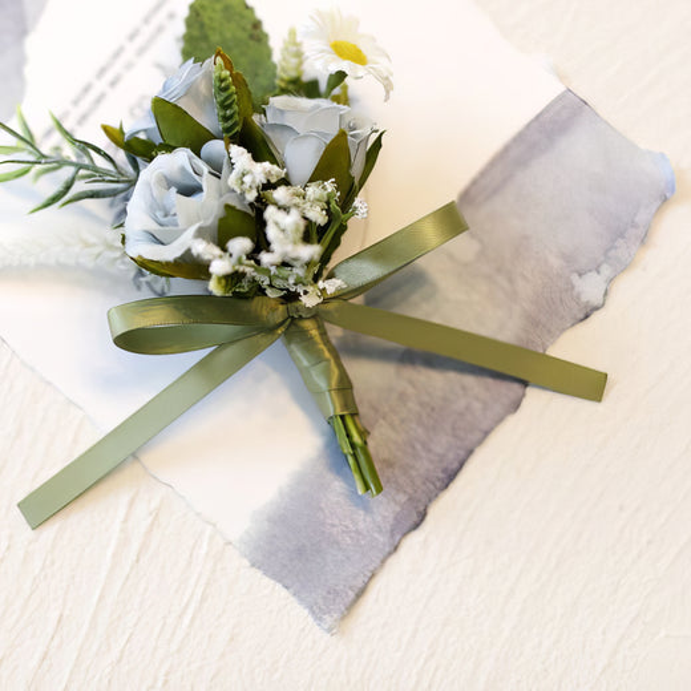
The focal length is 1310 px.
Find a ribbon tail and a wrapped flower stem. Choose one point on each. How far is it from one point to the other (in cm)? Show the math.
Ribbon tail: pixel (469, 348), depth ≈ 31.8 cm
Wrapped flower stem: pixel (332, 394), depth ≈ 30.3 cm
Difference across the image ≈ 3.5 cm
Depth difference = 31.8 - 30.3 = 1.5 cm
Distance = √(difference across the image² + depth difference²) = √(3.5² + 1.5²) = 3.8 cm
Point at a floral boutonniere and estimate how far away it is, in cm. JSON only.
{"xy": [250, 221], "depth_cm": 28.5}
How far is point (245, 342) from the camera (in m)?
0.310
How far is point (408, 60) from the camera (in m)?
0.335
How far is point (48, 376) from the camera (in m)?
0.318
